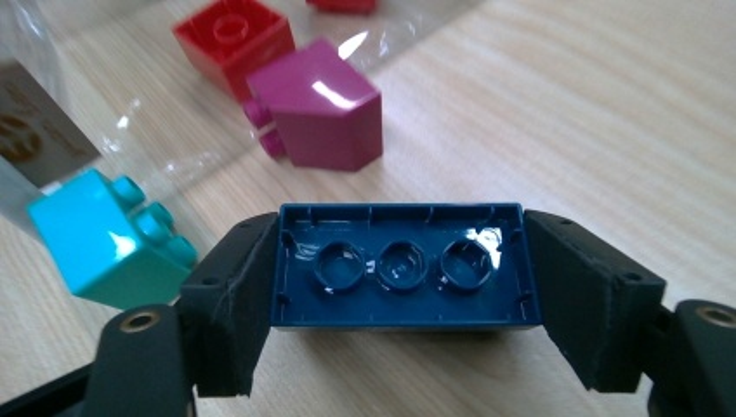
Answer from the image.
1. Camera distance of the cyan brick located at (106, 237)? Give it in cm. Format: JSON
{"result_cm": 9.3}
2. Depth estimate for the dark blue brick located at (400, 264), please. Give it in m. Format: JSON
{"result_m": 0.087}
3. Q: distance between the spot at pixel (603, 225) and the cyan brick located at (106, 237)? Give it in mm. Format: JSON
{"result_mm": 144}
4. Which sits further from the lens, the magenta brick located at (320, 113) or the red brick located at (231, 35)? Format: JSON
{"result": "red brick"}
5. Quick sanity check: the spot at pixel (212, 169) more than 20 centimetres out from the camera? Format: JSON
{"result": false}
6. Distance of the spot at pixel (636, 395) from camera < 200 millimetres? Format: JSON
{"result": true}
